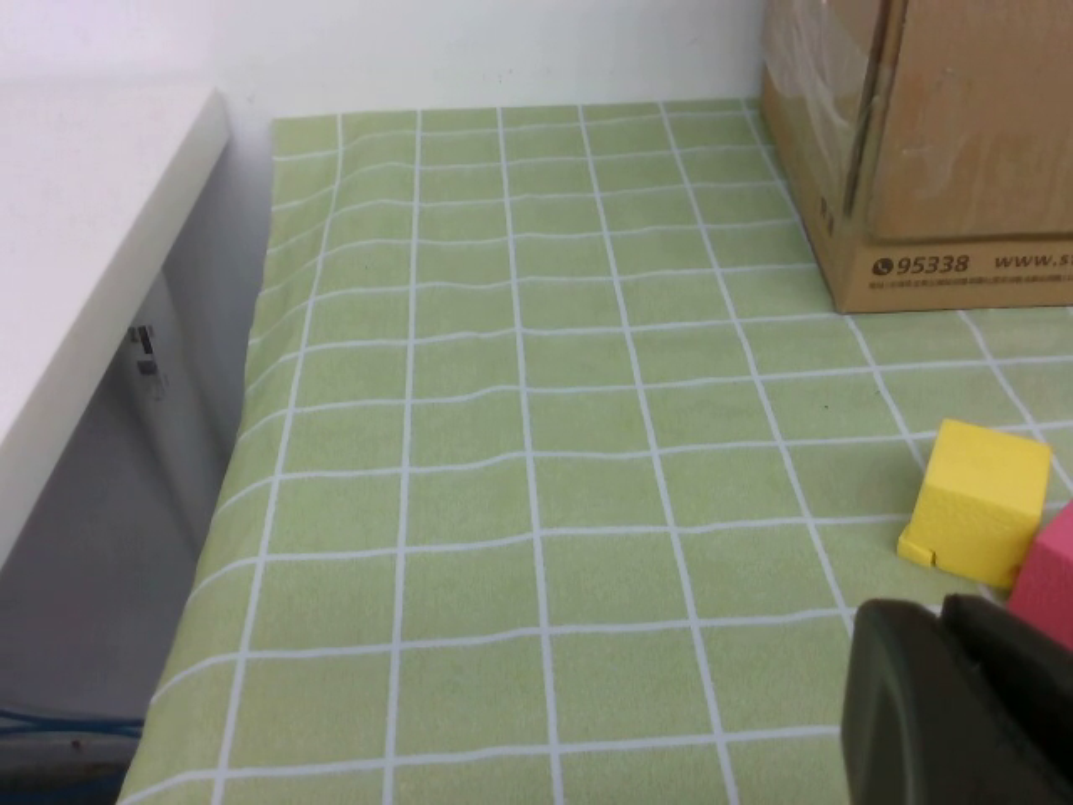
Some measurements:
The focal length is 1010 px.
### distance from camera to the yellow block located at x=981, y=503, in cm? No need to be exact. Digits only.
32

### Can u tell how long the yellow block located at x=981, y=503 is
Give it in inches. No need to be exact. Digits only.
2

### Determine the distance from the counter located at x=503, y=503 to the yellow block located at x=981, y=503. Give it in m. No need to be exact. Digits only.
0.16

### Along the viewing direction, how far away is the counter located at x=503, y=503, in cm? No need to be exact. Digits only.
38

